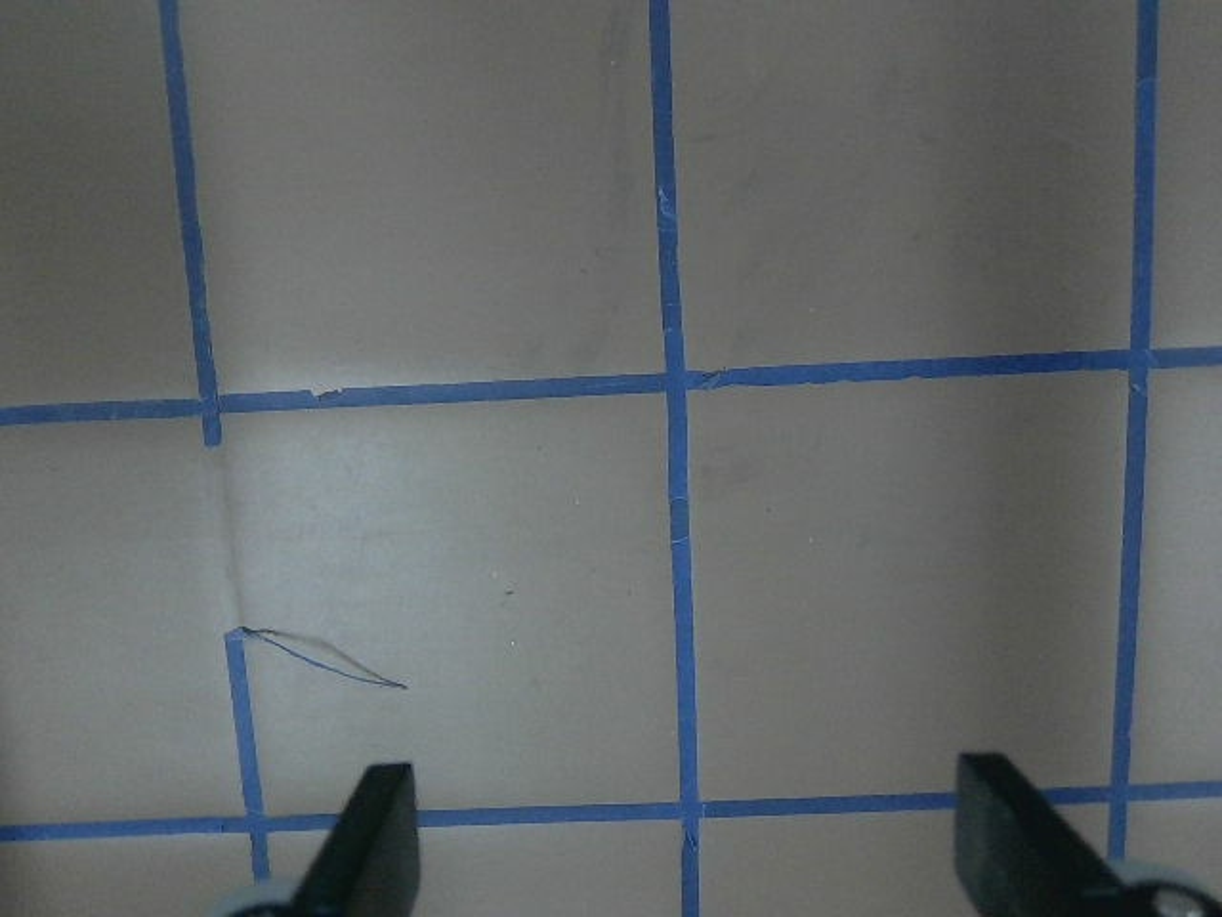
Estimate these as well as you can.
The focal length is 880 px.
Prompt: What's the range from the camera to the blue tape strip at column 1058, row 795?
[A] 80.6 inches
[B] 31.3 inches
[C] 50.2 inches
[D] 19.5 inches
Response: [D]

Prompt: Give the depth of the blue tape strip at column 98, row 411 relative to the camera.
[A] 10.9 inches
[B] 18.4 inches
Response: [B]

